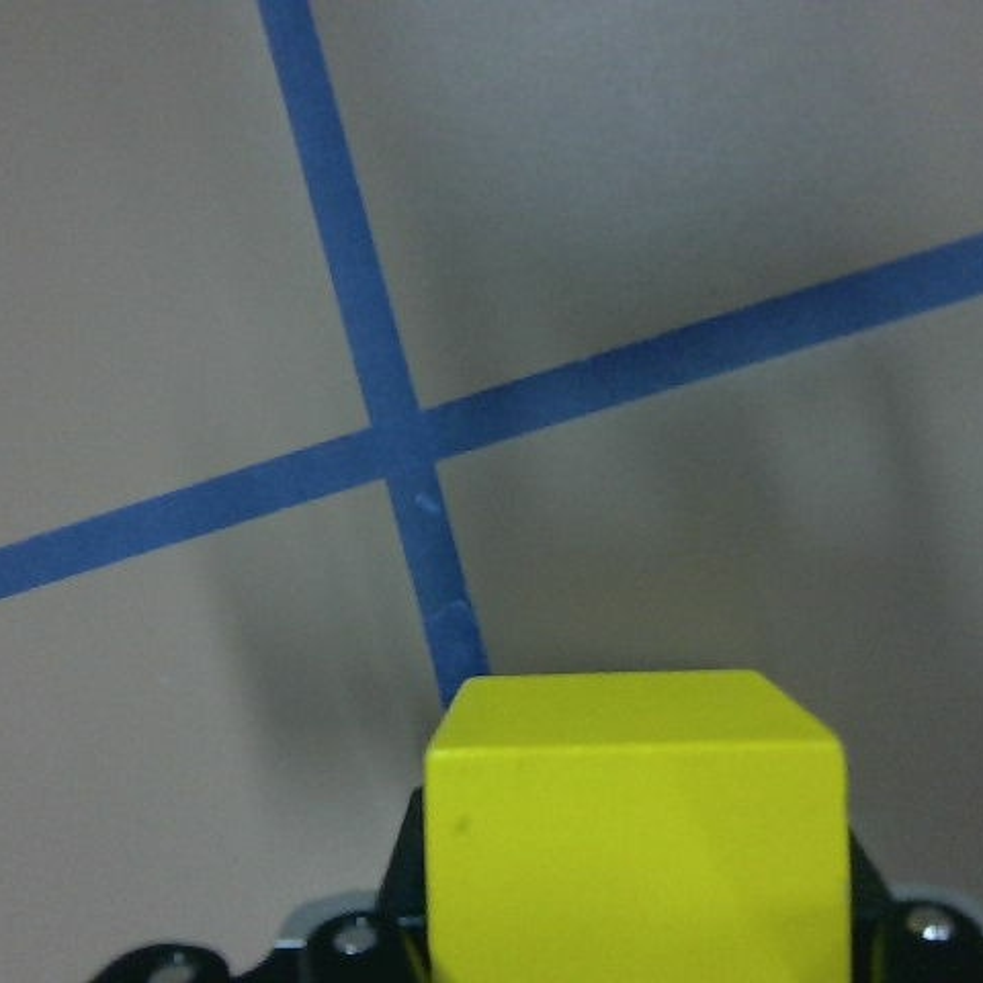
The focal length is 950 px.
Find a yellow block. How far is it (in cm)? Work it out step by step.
Location: (639, 828)
Opposite edges: (426, 827), (846, 827)
Span in the image = 846 - 426 = 420 px
True span ≈ 5.1 cm
Distance = focal length × true span / span in the image = 950 × 5.1 / 420 = 11.5 cm
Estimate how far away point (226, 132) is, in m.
0.183
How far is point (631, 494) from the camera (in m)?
0.167
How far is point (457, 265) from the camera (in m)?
0.174
